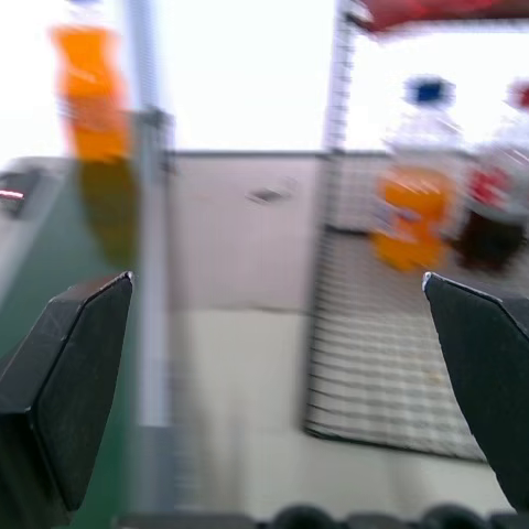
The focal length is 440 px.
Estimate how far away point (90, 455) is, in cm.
7.5
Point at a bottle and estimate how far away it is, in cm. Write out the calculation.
Pixel: (414, 190)
Edge pixels: (405, 270), (428, 79)
Size in pixels = √((428 − 405)² + (270 − 79)²) = 192 px
Actual size ≈ 15.7 cm
Depth = focal length × actual size / size in pixels = 440 × 15.7 / 192 = 36.0 cm
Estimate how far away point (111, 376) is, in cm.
8.7
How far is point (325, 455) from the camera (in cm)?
24.0
